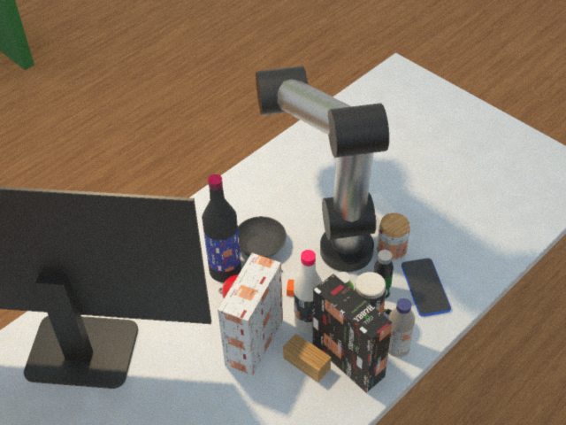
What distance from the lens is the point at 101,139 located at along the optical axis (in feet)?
10.450

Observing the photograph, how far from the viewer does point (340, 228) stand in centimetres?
186.6

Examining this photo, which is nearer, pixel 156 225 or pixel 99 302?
pixel 156 225

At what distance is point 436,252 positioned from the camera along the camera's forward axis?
1.995 metres

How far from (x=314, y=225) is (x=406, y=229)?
249 millimetres

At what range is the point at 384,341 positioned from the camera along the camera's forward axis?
165.3cm

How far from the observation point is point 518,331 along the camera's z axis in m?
2.577

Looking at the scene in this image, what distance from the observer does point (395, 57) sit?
8.166 feet

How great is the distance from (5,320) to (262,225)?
1059 mm

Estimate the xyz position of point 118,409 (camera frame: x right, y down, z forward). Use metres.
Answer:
(-0.338, 0.403, 1.736)

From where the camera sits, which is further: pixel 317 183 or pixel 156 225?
pixel 317 183

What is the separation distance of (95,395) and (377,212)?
0.766m

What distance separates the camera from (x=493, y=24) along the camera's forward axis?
3.619 m

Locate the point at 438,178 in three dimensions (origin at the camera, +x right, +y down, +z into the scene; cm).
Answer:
(39.5, -8.7, 215.8)

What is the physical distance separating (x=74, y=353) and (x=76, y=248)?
1.078 ft

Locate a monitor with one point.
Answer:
(97, 275)

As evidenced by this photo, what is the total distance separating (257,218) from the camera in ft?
6.655

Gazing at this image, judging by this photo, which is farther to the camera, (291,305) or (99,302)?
(291,305)
